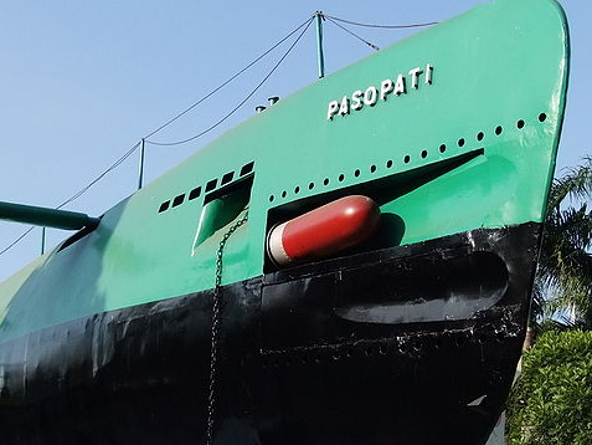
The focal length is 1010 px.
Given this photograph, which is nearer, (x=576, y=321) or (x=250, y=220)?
(x=250, y=220)

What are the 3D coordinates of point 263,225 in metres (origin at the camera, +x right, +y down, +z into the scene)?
(-0.32, 0.03, 9.90)

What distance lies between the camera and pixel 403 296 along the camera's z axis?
8586 millimetres

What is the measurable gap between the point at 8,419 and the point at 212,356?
5156 mm

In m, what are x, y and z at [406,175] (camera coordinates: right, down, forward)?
(0.98, -0.41, 8.93)

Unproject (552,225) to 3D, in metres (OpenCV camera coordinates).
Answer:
(8.03, 0.10, 31.71)

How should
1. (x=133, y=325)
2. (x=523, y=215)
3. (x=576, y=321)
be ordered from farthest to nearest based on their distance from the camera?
1. (x=576, y=321)
2. (x=133, y=325)
3. (x=523, y=215)

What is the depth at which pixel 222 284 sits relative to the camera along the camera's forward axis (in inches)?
397

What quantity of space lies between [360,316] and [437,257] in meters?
0.89

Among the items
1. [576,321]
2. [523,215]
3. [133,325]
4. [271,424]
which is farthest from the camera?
[576,321]

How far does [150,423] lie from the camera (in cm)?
1072

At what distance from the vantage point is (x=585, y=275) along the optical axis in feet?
102

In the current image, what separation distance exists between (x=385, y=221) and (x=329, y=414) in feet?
5.88

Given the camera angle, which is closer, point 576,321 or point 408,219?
point 408,219

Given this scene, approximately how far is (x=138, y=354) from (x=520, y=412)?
15537 mm

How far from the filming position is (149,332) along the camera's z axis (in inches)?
429

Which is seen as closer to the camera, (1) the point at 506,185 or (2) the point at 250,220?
(1) the point at 506,185

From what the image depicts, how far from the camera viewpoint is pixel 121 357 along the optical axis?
1128cm

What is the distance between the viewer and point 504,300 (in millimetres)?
8008

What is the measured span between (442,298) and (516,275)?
714mm

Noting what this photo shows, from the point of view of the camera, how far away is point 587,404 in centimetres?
2209

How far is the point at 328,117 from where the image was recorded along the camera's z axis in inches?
394

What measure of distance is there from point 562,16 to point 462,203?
1.76m
